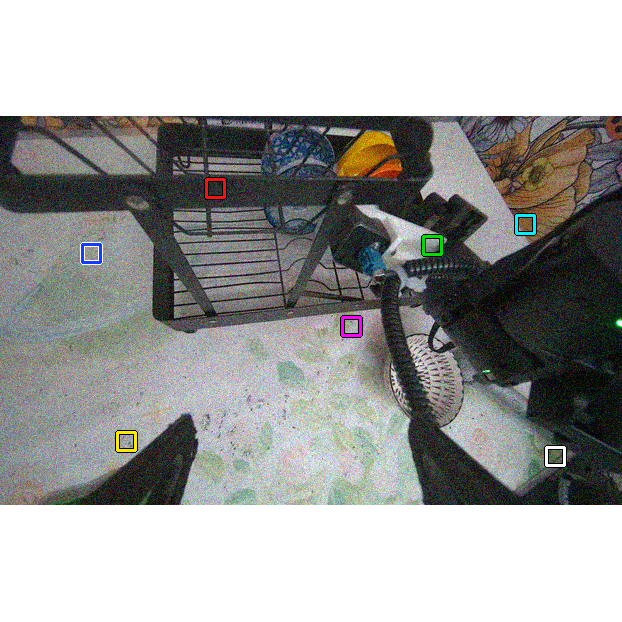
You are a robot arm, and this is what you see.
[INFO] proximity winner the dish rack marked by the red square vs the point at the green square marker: dish rack marked by the red square
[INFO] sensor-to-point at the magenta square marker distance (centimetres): 35.9
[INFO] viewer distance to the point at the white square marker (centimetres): 36.4
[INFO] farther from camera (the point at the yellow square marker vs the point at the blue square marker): point at the blue square marker
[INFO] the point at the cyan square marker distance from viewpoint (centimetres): 56.0
